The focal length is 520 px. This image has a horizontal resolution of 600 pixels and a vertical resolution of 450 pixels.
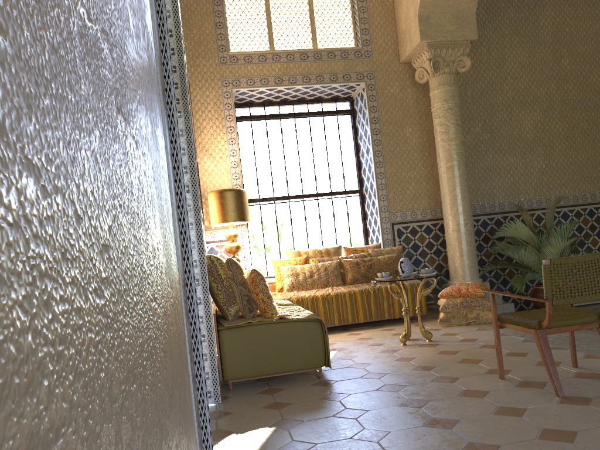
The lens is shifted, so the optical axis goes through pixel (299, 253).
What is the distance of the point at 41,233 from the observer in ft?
1.25

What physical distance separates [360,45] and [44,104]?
11570mm

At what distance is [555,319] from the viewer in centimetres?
477

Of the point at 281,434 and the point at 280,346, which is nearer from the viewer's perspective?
the point at 281,434

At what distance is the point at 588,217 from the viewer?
11816mm

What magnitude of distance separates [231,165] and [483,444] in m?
7.99

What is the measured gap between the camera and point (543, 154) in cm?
1166

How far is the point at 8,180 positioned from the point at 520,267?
36.5 feet

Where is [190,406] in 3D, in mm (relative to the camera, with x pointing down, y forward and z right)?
(489, 1659, -350)

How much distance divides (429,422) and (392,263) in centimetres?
617

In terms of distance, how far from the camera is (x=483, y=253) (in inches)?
448

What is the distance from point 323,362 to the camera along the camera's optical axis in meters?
6.06

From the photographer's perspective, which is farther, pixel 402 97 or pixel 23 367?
pixel 402 97

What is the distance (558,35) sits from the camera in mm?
11787

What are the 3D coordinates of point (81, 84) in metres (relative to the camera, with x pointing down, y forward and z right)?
(-0.19, 0.57, -0.24)

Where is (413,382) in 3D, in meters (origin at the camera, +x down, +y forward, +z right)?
(1.36, 5.50, 1.20)

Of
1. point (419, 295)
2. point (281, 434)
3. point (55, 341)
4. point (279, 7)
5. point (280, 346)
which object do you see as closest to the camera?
point (55, 341)

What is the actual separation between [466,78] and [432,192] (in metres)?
2.66

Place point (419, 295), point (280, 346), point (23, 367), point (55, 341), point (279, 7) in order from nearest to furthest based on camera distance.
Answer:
point (23, 367) → point (55, 341) → point (280, 346) → point (419, 295) → point (279, 7)

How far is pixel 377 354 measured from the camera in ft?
23.4

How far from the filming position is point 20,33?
0.38 metres

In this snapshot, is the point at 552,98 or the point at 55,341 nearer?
the point at 55,341

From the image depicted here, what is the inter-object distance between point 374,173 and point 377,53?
257 centimetres
